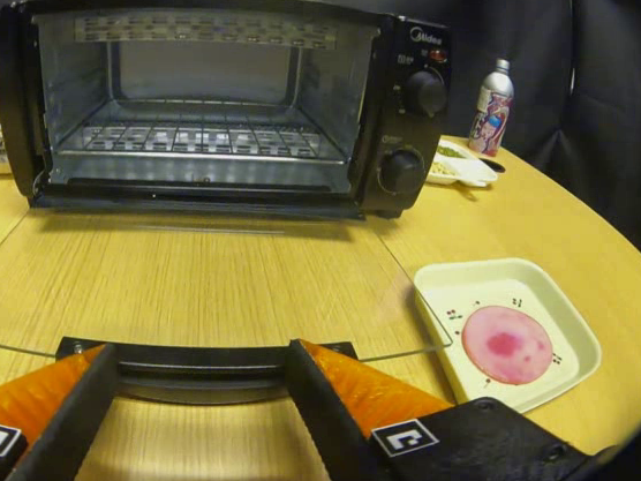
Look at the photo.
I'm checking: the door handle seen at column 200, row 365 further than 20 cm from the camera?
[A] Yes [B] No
B
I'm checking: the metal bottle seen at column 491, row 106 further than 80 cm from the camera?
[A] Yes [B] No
B
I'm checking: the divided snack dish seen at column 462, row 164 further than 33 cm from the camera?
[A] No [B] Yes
B
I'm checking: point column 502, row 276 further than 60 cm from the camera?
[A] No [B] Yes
A
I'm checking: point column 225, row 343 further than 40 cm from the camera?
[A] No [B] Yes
A
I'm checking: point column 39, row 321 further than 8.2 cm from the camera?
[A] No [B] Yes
B
